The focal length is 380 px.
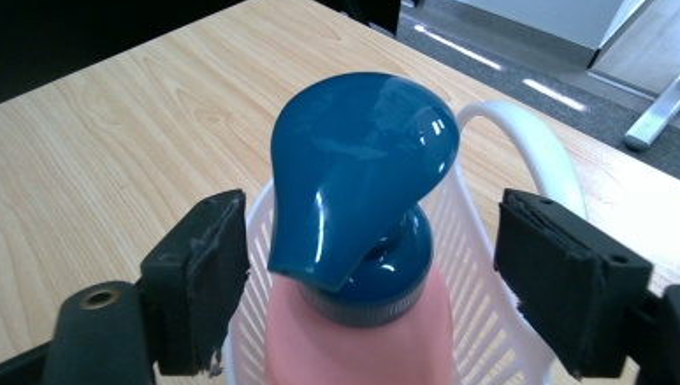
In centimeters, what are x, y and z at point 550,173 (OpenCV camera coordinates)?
(5.2, -0.5, 9.3)

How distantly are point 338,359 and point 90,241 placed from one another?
22.1cm

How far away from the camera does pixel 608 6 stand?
1.190m

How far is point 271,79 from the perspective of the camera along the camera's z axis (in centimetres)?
36.1

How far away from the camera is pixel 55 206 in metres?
0.273

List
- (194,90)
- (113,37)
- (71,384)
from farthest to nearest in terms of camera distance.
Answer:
1. (113,37)
2. (194,90)
3. (71,384)

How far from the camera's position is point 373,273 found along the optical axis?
0.095 m

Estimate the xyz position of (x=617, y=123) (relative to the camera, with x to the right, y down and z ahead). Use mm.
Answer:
(832, -205, 1139)

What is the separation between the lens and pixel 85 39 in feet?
3.461

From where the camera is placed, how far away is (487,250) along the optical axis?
0.443ft

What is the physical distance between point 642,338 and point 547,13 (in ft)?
5.180

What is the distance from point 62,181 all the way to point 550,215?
1.083 feet

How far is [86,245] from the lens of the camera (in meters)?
0.252

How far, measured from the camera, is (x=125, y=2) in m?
1.072

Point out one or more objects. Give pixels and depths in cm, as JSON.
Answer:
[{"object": "white slotted basket", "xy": [536, 141], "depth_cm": 10.6}, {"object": "pink bottle", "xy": [362, 350], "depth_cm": 11.0}]

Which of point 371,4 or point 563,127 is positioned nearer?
point 563,127

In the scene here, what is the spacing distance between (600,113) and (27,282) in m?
1.400

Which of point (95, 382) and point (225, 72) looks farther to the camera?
point (225, 72)
